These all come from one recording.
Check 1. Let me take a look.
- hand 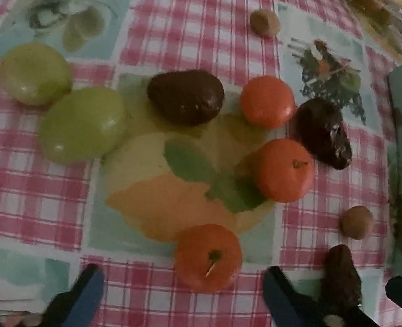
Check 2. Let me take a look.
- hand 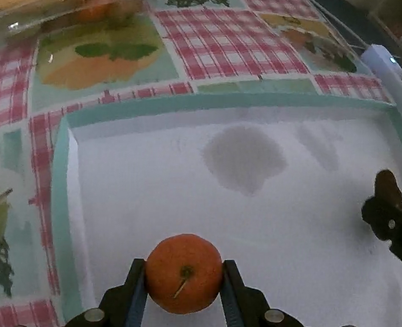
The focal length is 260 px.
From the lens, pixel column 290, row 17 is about 29.7 cm away.
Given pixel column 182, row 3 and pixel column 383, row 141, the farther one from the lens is pixel column 182, row 3.
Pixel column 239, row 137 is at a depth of 18.3 cm.
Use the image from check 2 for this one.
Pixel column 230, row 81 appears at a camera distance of 20.2 cm.
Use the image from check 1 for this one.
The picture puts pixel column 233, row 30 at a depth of 20.0 cm.
